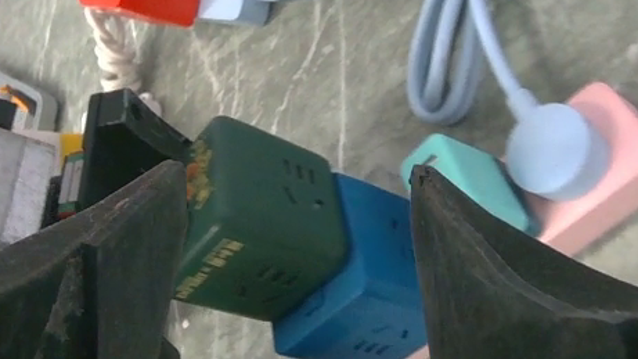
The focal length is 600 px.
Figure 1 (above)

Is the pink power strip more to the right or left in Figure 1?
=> Right.
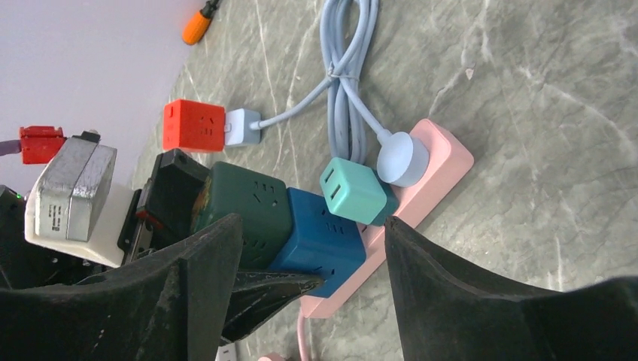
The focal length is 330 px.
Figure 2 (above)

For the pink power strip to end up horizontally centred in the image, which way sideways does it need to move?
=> Left.
